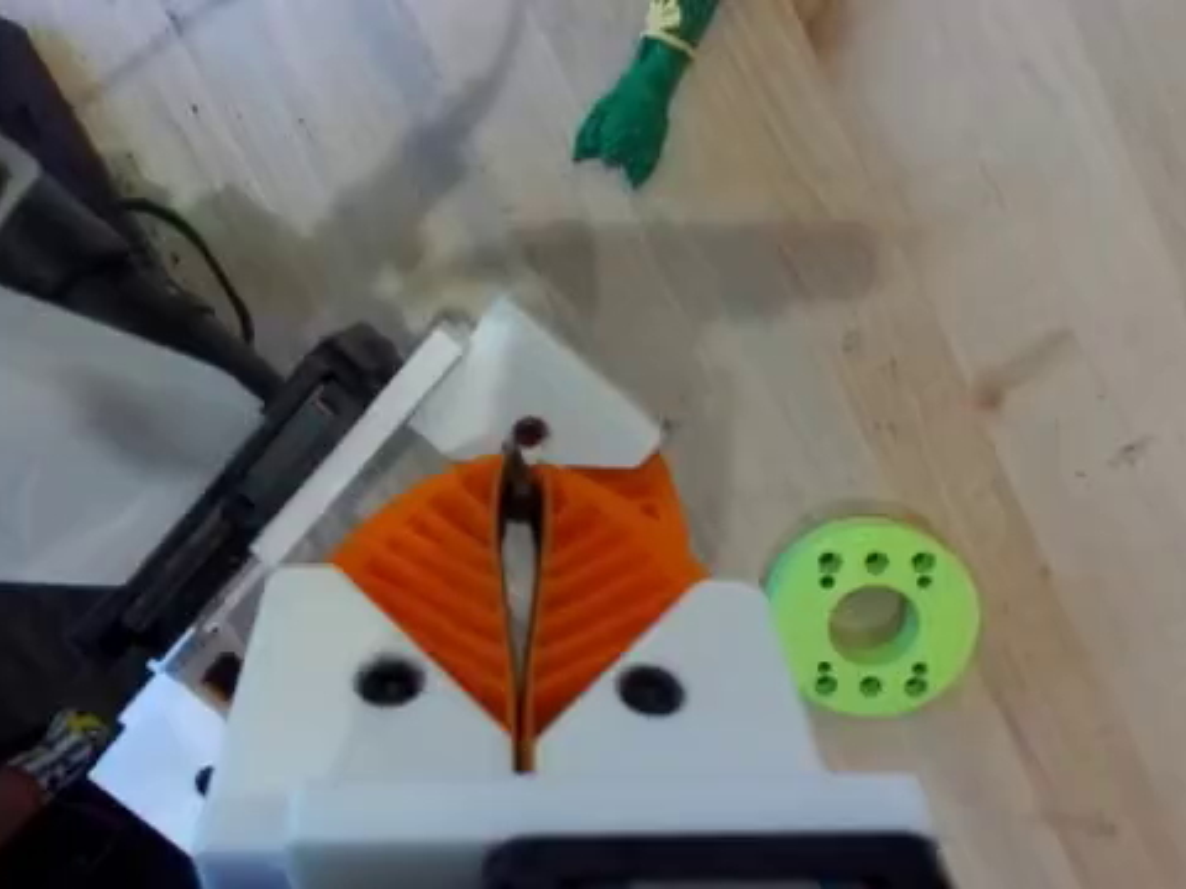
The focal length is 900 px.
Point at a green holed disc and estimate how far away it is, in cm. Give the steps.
Location: (868, 584)
Opposite edges: (847, 518), (908, 709)
Size in pixels = √((908 − 847)² + (709 − 518)²) = 201 px
Real size ≈ 9.1 cm
Depth = focal length × real size ÷ size in pixels = 900 × 9.1 ÷ 201 = 40.7 cm
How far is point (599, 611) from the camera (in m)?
0.132
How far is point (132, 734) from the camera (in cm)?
24.7
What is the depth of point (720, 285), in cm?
38.9
